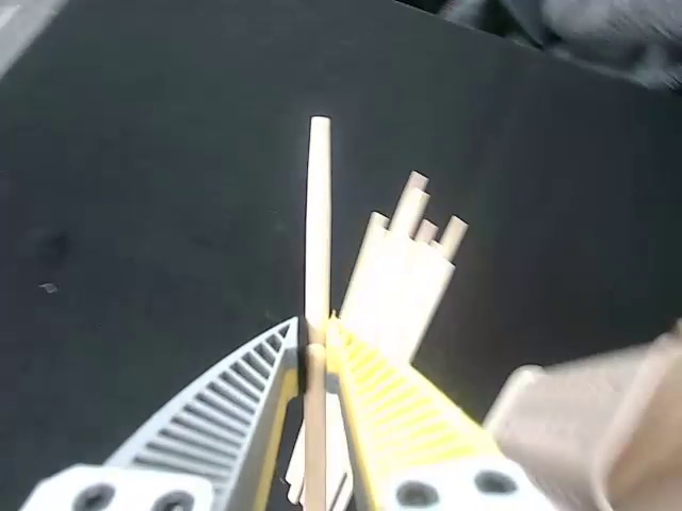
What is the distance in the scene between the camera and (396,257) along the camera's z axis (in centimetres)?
35.7

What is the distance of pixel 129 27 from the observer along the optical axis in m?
0.42

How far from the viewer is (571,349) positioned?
0.34 meters

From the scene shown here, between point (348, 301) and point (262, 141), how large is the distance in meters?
0.15

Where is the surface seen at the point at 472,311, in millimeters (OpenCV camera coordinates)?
(102, 44, 344)

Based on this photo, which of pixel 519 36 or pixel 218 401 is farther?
pixel 519 36

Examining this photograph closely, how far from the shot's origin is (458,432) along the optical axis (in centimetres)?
8.8

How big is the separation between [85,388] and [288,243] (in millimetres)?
172

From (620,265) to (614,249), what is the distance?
1.2cm

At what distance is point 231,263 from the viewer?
0.36 m

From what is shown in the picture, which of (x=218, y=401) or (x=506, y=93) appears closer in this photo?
(x=218, y=401)

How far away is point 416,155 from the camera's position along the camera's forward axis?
37.9 centimetres

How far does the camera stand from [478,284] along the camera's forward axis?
349 mm

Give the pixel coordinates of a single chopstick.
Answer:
(318, 192)

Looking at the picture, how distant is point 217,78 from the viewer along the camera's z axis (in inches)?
15.85

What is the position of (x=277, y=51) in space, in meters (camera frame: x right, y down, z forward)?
(-0.043, -0.167, 0.408)

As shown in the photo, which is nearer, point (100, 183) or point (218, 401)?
point (218, 401)

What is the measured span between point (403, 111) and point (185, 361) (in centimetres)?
25.3
